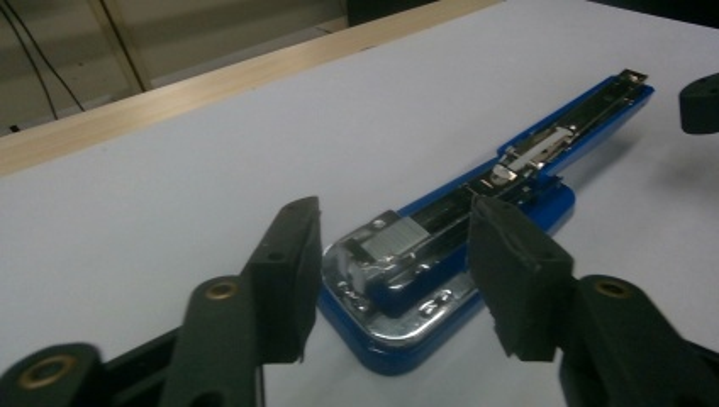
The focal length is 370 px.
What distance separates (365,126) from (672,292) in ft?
0.595

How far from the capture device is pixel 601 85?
0.210 meters

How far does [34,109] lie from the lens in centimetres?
100.1

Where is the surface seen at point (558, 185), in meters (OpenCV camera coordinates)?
(0.098, -0.009, 0.181)

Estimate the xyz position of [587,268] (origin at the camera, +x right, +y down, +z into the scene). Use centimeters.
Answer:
(10.2, 2.9, 16.3)

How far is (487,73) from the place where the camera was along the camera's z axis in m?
0.298

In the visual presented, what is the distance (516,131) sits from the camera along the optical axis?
0.240m

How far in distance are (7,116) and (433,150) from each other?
1247mm

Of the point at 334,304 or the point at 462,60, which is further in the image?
the point at 462,60

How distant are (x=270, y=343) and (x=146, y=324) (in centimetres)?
10.0

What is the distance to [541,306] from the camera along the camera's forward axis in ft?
0.235

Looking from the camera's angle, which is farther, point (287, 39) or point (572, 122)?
point (287, 39)

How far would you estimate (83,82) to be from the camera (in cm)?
108.9

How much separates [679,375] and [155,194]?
221mm

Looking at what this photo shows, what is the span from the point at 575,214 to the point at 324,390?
14.8 centimetres

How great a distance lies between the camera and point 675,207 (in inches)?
7.42

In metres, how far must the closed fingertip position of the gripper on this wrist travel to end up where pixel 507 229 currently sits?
0.039

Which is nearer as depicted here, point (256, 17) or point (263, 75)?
point (263, 75)

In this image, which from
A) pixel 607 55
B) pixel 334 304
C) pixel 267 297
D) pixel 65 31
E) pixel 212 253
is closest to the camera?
pixel 267 297

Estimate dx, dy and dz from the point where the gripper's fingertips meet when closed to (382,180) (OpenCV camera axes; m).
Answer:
(0.003, -0.020, 0.094)

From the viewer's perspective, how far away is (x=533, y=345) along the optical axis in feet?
0.244

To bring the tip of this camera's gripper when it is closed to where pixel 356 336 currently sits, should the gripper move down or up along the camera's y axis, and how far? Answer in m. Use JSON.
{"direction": "down", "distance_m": 0.041}

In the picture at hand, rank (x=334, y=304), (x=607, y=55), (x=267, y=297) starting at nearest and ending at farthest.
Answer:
(x=267, y=297) < (x=334, y=304) < (x=607, y=55)

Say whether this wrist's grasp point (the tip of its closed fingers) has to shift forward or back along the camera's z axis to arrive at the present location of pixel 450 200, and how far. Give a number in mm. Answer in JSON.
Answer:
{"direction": "forward", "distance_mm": 37}

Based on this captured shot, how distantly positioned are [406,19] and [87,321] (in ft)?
1.433

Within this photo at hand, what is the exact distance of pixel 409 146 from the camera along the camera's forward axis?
230mm

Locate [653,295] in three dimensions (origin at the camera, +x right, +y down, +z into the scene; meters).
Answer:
(0.123, 0.039, 0.153)
